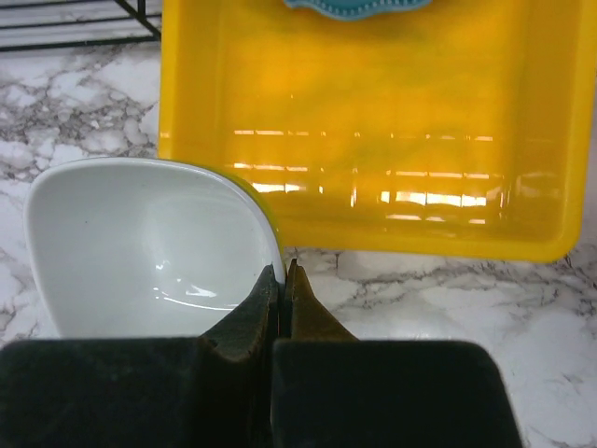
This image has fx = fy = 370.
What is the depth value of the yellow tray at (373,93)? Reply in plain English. About 26.6 cm from the camera.
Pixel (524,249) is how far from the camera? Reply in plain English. Approximately 20.2 cm.
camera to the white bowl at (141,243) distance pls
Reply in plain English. Somewhere near 17.0 cm.
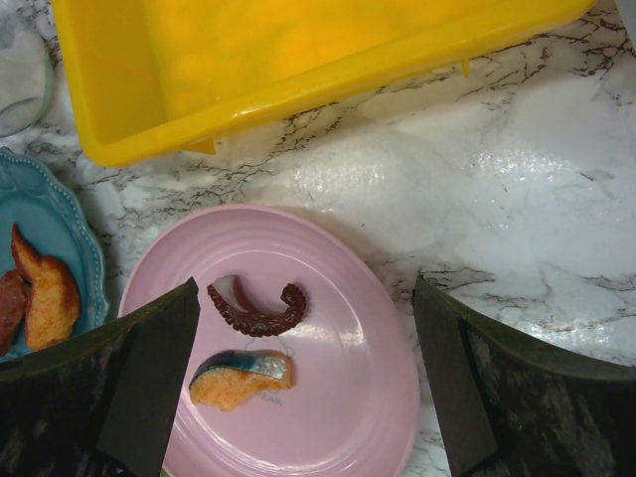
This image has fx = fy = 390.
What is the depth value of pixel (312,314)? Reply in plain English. About 23.7 cm from the camera.
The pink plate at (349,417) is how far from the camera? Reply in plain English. Approximately 23.6 cm.
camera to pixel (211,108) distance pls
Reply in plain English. Somewhere near 18.2 cm.
